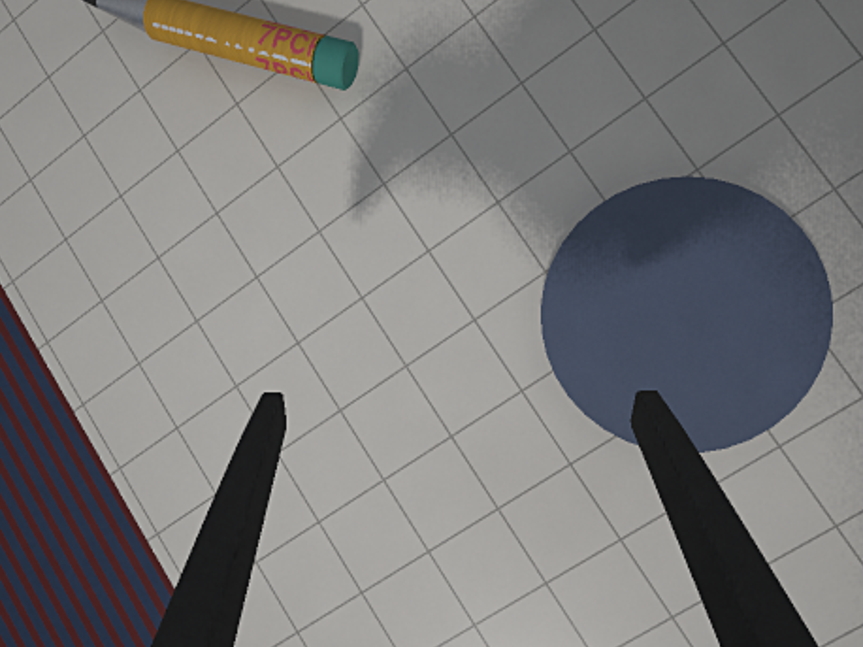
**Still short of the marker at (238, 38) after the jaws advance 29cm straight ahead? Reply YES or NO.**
NO

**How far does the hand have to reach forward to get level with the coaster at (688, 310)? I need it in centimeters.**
5.4

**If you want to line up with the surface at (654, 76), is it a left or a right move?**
right

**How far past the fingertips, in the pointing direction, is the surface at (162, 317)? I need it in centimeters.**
9.0

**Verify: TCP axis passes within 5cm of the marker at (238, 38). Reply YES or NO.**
NO

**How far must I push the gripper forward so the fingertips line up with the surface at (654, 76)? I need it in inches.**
3.9

